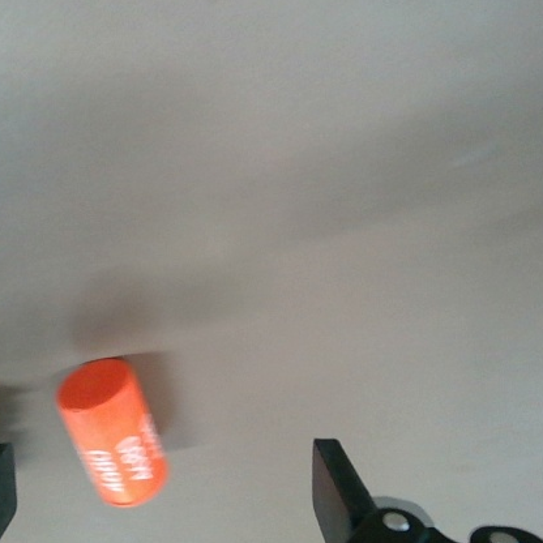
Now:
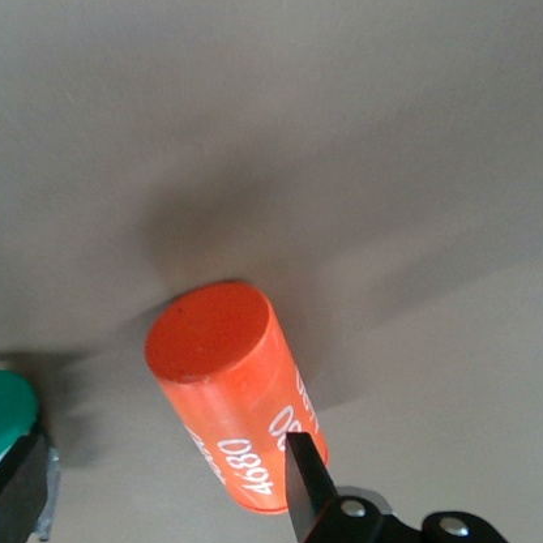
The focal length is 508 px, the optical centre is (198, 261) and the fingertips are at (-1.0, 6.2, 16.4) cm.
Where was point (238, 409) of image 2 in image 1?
[103, 431]
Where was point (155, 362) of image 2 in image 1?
[60, 397]
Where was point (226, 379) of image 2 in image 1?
[97, 412]
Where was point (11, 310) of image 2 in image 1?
out of view
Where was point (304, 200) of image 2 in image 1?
[160, 318]
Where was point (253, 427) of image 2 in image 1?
[112, 444]
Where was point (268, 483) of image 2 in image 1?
[121, 484]
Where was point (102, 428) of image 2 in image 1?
[31, 441]
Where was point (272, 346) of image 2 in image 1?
[129, 398]
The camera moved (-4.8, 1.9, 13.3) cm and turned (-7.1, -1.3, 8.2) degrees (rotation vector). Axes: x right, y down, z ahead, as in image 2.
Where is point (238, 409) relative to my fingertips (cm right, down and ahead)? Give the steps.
In image 1: (103, 431)
Lens distortion: small
Corrected for the turn = (103, 431) rotated by (7.1, 1.3, -8.2) degrees = (138, 374)
Disparity in x = 138 - 238 = -100 px
Pixels from centre = 138 - 198 = -60 px
Depth = (focal length × move right - pixels from centre × move ahead) / disparity = (508 × (-4.8) - (-60) × 13.3) / (-100) = (-2438.4 - (-798)) / (-100) = -1640.4 / (-100) = 16.4 cm
Right of the camera = (x - centre x) × depth / focal length = (238 - 198) × 16.4 / 508 = 1.3 cm
Down from the camera = (y - centre y) × depth / focal length = (409 - 261) × 16.4 / 508 = 4.8 cm
Offset = (right, down, depth) - fingertips = (1.3, 4.8, 16.4) - (-1.0, 6.2, 16.4) = (2.3, -1.4, 0.0) cm
Would the fingertips close on that exact spot? maybe
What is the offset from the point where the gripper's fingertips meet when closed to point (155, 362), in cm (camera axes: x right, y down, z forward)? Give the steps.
In image 1: (60, 397)
Lens distortion: small
Corrected for the turn = (60, 397) rotated by (7.1, 1.3, -8.2) degrees = (91, 348)
Disparity in x = 91 - 155 = -64 px
Pixels from centre = 91 - 198 = -107 px
Depth = (focal length × move right - pixels from centre × move ahead) / disparity = (508 × (-4.8) - (-107) × 13.3) / (-64) = (-2438.4 - (-1423.1)) / (-64) = -1015.3 / (-64) = 15.9 cm
Right of the camera = (x - centre x) × depth / focal length = (155 - 198) × 15.9 / 508 = -1.3 cm
Down from the camera = (y - centre y) × depth / focal length = (362 - 261) × 15.9 / 508 = 3.2 cm
Offset = (right, down, depth) - fingertips = (-1.3, 3.2, 15.9) - (-1.0, 6.2, 16.4) = (-0.3, -3.0, -0.5) cm
Would the fingertips close on that exact spot? no
